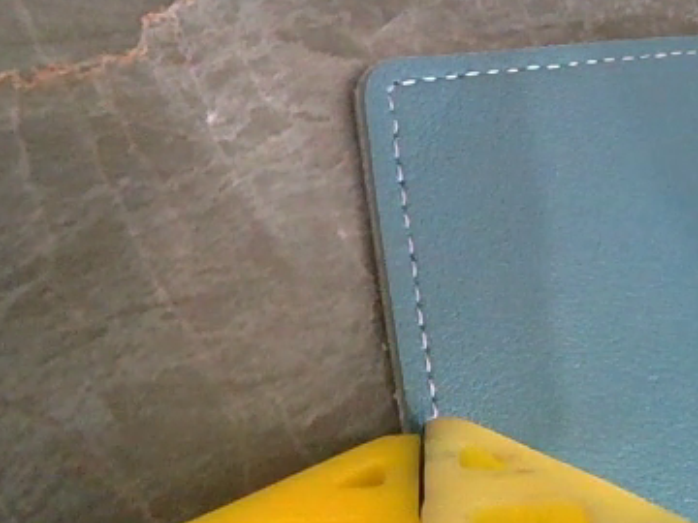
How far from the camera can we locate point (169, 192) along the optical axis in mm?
85

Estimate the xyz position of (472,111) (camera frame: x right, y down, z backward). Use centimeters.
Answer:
(1.6, -2.0, -9.8)

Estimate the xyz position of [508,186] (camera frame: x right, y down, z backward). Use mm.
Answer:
(21, -10, -100)

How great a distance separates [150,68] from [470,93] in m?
0.040

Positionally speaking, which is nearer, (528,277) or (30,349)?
(30,349)

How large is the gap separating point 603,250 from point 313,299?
0.043 meters

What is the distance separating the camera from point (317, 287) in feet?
0.302

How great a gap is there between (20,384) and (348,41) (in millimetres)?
52

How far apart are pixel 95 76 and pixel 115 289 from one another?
23 millimetres

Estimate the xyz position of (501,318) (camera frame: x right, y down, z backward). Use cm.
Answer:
(2.0, 0.7, -10.1)

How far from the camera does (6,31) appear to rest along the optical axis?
0.078m

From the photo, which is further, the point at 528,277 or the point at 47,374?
the point at 528,277

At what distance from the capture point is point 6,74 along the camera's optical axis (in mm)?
78

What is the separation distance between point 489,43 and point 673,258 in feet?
0.142

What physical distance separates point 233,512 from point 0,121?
4.4 centimetres

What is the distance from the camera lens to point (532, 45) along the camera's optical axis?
0.103 metres

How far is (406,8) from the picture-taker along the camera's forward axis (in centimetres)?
9.5

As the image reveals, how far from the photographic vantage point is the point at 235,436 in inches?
3.51

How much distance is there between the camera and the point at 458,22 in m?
0.098

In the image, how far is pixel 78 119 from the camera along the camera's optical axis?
0.266ft

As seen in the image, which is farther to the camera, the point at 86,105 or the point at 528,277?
the point at 528,277
